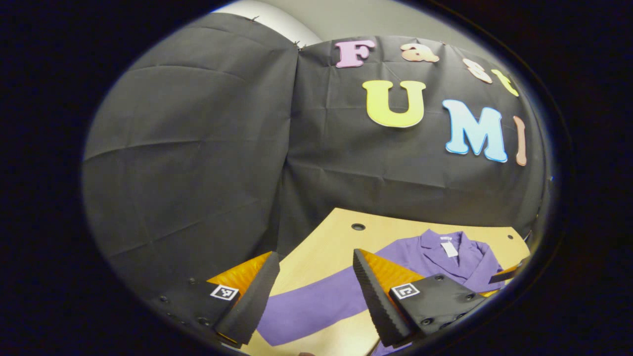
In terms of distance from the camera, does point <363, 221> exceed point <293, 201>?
no
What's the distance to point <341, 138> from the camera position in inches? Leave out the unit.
34.3
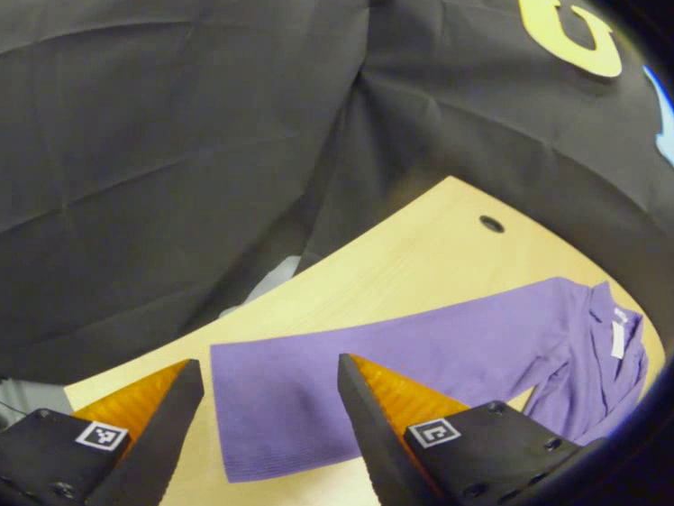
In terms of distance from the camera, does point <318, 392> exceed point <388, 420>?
yes
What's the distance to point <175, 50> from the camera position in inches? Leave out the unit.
16.0
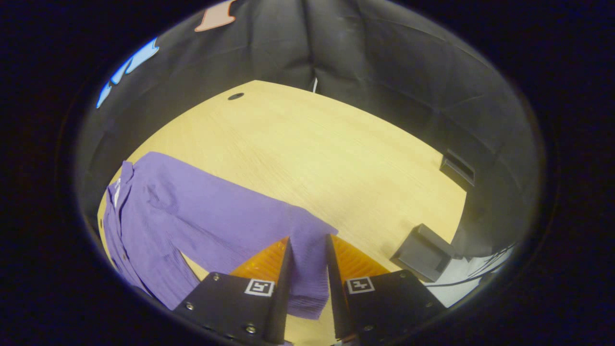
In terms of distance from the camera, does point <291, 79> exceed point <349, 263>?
yes
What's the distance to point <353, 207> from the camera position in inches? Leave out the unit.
6.5
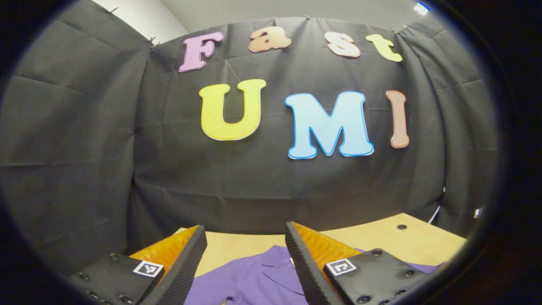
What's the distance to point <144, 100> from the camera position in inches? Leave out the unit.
35.1
